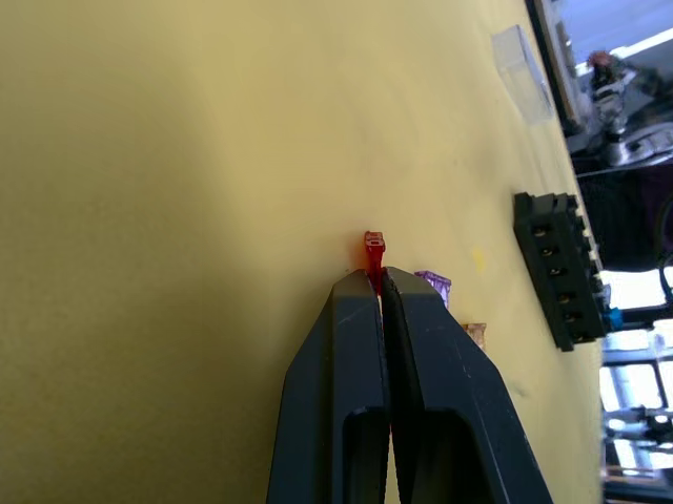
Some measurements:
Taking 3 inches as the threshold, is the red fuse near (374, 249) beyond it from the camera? yes
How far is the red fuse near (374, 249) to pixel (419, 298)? About 1.1 inches apart.
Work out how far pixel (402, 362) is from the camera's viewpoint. I'd estimate 2.7 inches.
